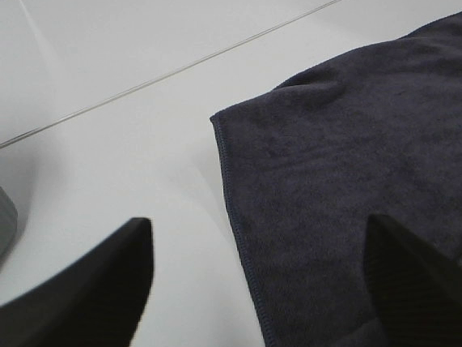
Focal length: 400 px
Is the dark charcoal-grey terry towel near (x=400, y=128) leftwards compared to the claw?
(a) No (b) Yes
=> (a)
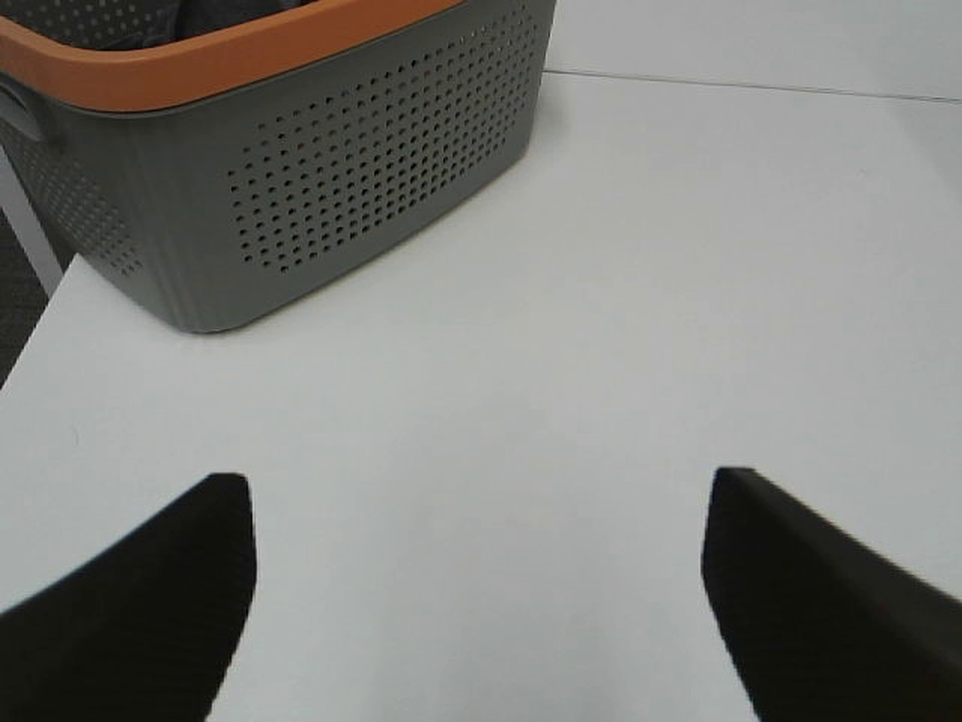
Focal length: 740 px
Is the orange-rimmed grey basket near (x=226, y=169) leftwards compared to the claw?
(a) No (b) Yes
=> (b)
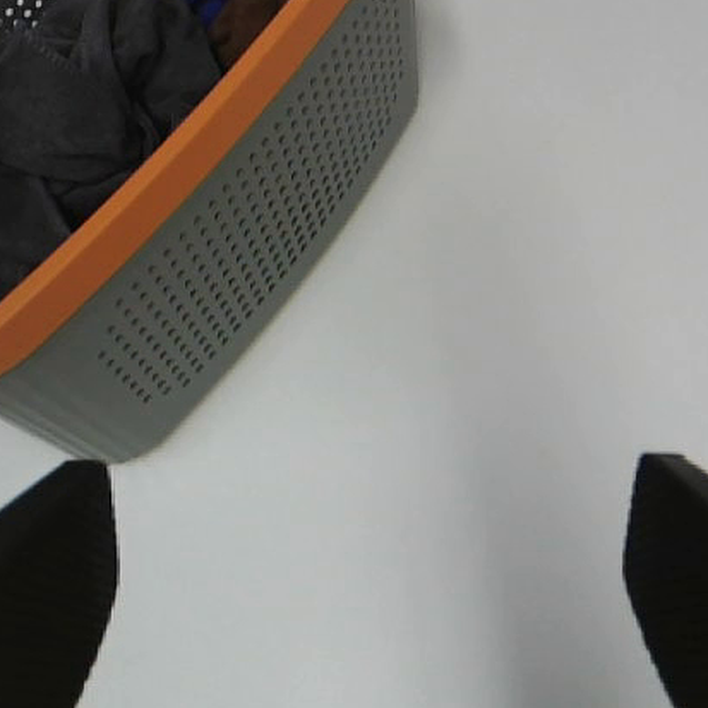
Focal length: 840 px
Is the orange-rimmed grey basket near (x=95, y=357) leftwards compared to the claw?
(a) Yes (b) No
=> (a)
